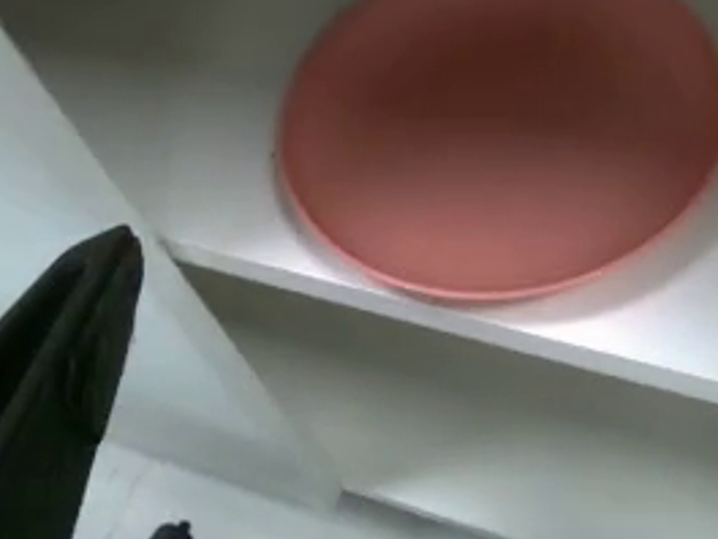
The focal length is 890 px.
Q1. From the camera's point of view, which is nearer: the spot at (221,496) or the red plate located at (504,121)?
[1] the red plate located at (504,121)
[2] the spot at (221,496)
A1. [1]

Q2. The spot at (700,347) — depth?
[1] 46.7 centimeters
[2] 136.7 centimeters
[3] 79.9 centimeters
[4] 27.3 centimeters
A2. [4]

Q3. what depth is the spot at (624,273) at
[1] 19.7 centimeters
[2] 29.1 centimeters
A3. [2]

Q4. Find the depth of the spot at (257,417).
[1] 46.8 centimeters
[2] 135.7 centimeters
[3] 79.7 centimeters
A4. [1]

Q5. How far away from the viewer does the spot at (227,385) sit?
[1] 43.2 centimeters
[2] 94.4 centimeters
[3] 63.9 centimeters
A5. [1]

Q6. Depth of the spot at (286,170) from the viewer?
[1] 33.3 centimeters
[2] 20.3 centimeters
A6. [1]

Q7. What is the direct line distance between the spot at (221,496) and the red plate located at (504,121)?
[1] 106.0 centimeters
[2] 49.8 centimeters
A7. [2]

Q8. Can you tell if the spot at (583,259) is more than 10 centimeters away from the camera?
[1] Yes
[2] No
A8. [1]

